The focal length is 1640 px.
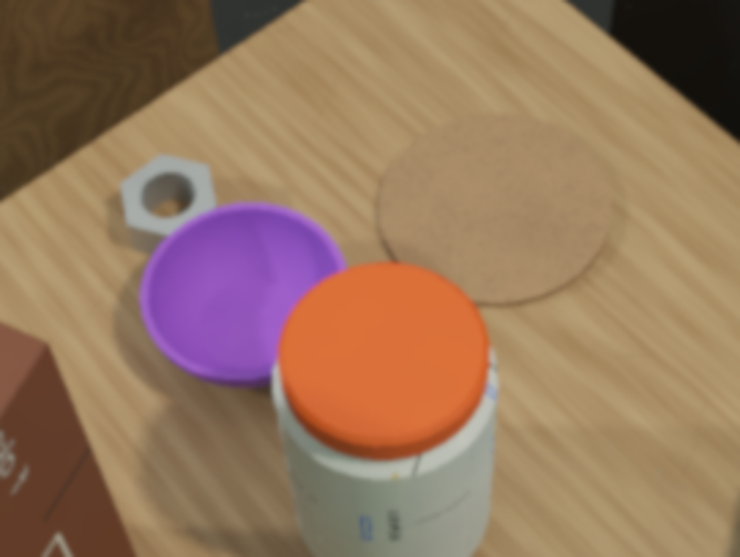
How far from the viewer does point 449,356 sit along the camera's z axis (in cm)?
53.4

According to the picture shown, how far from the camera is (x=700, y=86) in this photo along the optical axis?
0.986 metres

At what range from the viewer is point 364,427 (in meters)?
0.521

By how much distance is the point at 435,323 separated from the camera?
0.540 m

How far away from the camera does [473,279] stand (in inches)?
27.22

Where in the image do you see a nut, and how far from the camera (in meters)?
(159, 189), 0.716 meters

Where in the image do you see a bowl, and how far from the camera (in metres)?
(233, 288), 0.694 metres

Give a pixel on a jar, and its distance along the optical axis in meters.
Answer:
(389, 424), 0.521 meters
